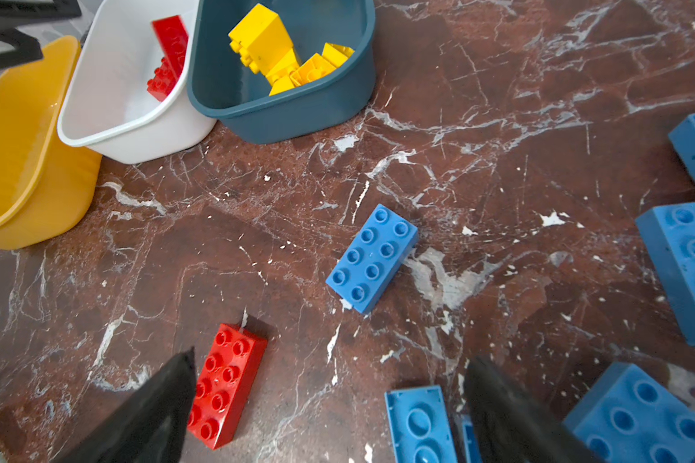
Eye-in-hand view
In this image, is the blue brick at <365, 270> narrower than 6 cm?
Yes
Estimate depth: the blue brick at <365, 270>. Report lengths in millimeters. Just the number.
196
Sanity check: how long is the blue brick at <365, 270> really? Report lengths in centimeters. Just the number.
6.2
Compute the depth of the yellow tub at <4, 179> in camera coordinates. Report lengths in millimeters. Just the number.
389
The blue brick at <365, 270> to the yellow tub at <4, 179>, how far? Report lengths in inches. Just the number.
18.9
